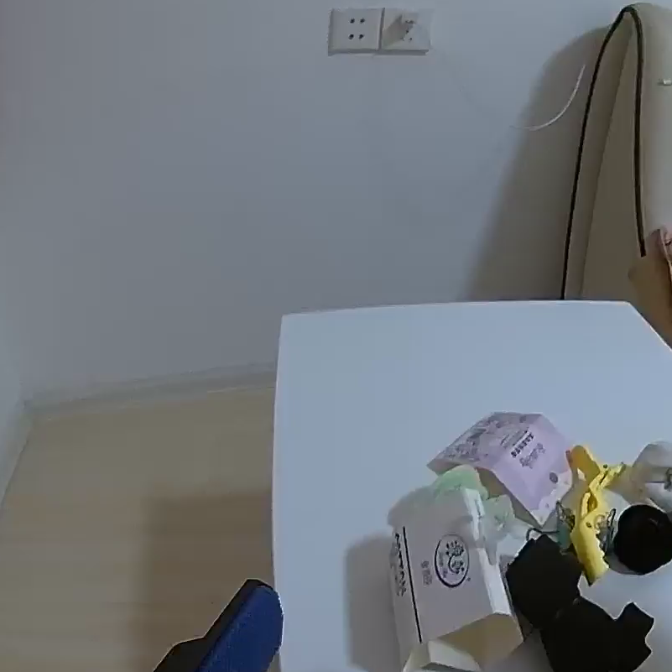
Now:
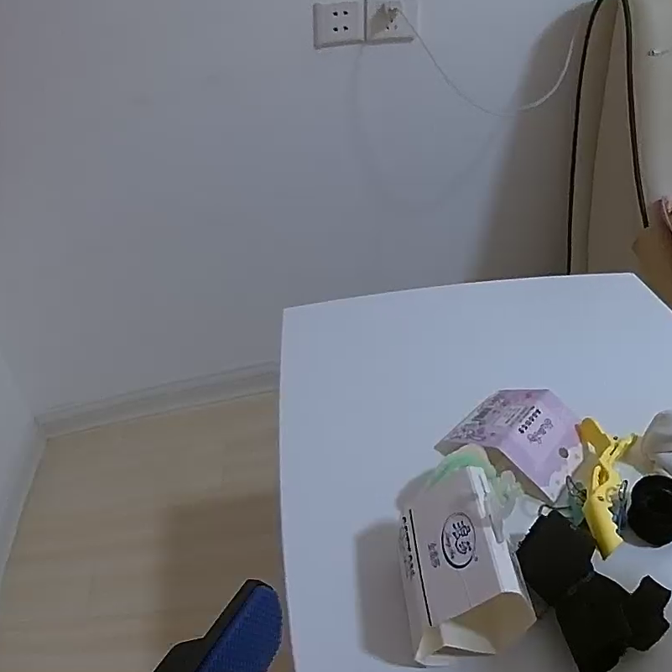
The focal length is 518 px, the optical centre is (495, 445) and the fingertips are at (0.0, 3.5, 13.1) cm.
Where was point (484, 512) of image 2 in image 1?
[478, 534]
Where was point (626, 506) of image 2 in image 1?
[613, 533]
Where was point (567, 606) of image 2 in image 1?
[553, 629]
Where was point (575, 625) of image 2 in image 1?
[559, 648]
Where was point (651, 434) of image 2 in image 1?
[640, 463]
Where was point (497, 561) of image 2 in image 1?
[489, 583]
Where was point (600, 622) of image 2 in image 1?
[583, 646]
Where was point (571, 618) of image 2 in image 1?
[556, 641]
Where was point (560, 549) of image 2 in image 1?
[548, 573]
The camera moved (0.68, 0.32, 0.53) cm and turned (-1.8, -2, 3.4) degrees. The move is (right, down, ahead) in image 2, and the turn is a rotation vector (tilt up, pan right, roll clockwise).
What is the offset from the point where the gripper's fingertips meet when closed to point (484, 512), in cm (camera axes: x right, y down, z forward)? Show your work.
Match in image 1: (478, 534)
Lens distortion: small
Corrected for the turn = (478, 534) rotated by (1.8, 2, -3.4) degrees = (501, 518)
Parallax in x = 501 − 484 = 17 px
Pixels from centre = 501 − 495 = 6 px
Depth = (focal length × move right − pixels from centre × move ahead) ÷ parallax = (518 × 0.68 − 6 × 0.53) ÷ 17 = (352.24 − 3.18) ÷ 17 = 349.06 ÷ 17 = 20.5 cm
Right of the camera = (x − centre x) × depth ÷ focal length = (484 − 495) × 20.5 ÷ 518 = -0.4 cm
Down from the camera = (y − centre y) × depth ÷ focal length = (512 − 445) × 20.5 ÷ 518 = 2.7 cm
From the fingertips = (right, down, depth) − fingertips = (-0.4, 2.7, 20.5) − (0.0, 3.5, 13.1) = (-0.4, -0.8, 7.4) cm
Between the fingers? no
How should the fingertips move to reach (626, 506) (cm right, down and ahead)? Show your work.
Match in image 1: (613, 533)
Lens distortion: small
Corrected for the turn = (613, 533) rotated by (1.8, 2, -3.4) degrees = (636, 509)
Parallax in x = 636 − 626 = 10 px
Pixels from centre = 636 − 495 = 141 px
Depth = (focal length × move right − pixels from centre × move ahead) ÷ parallax = (518 × 0.68 − 141 × 0.53) ÷ 10 = (352.24 − 74.73) ÷ 10 = 277.51 ÷ 10 = 27.8 cm
Right of the camera ≈ 7.2 cm
Down from the camera ≈ 3.3 cm
From the fingertips = (right, down, depth) − fingertips = (7.2, 3.3, 27.8) − (0.0, 3.5, 13.1) = (7.2, -0.2, 14.7) cm
Between the fingers? no
